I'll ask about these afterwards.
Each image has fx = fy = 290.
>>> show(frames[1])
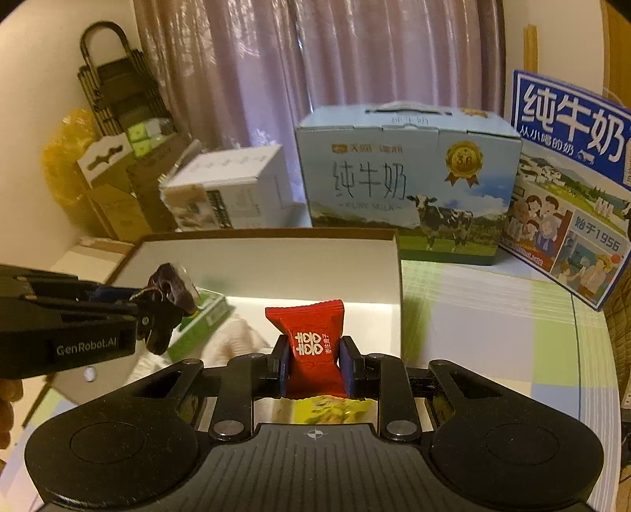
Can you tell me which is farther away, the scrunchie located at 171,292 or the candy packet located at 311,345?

scrunchie

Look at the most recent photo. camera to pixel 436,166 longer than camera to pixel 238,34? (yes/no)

No

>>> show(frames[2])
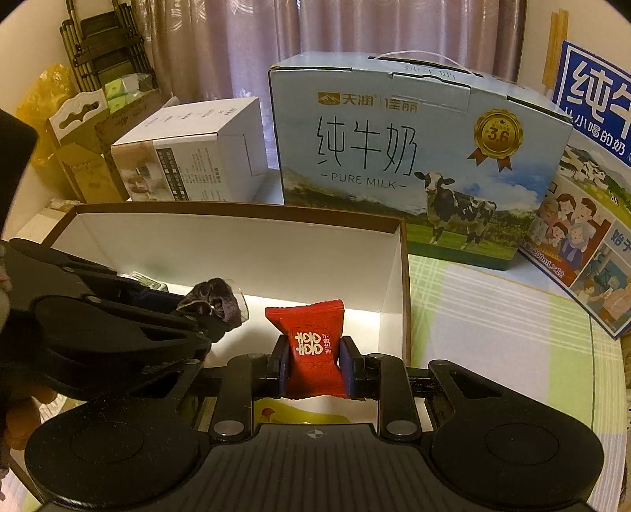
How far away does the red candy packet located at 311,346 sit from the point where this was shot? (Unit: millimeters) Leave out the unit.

133

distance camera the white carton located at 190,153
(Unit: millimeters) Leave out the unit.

301

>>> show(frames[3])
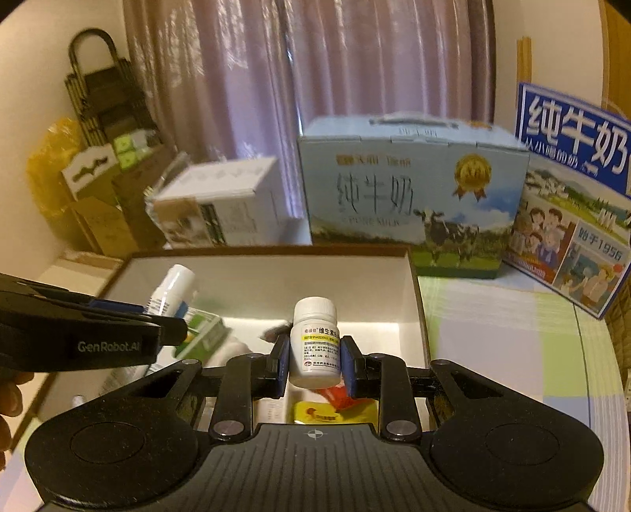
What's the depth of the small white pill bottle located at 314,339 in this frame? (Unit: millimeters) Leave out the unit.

134

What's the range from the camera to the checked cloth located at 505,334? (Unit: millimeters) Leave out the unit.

313

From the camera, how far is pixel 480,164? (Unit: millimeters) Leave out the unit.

279

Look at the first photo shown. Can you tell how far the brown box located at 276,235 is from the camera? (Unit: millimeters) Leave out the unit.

326

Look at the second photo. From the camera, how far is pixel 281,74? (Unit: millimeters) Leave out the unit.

210

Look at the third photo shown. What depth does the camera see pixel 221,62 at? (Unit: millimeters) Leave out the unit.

1127

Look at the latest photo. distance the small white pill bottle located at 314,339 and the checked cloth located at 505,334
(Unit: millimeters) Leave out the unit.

304

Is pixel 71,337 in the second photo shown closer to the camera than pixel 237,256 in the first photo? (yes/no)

Yes

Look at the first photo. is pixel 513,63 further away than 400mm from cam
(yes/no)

Yes

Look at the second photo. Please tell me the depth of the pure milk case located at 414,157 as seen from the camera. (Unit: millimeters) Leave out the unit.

240

